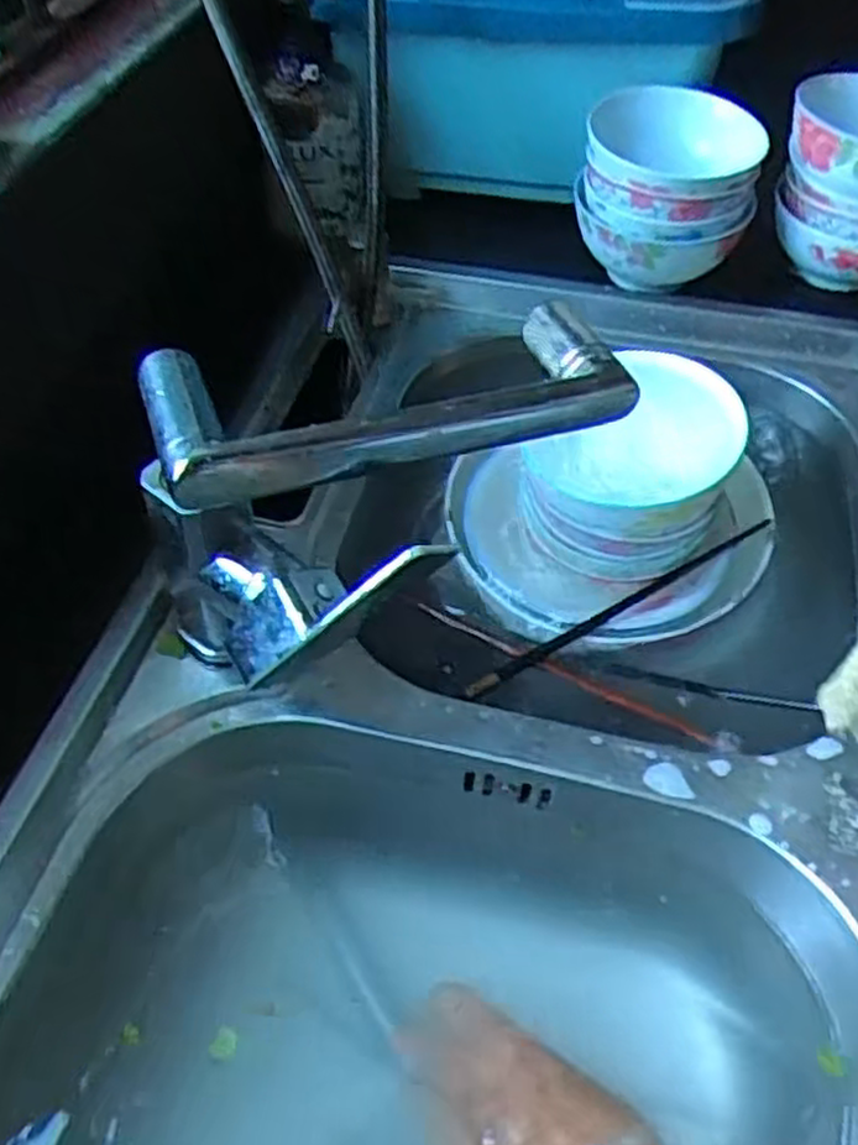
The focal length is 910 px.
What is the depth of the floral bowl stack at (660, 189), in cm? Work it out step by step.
Opposite edges: (662, 85), (662, 292)
Physical size ≈ 14.5 cm
Size in the image = 292 − 85 = 207 px
Depth = focal length × physical size / size in the image = 910 × 14.5 / 207 = 63.7 cm
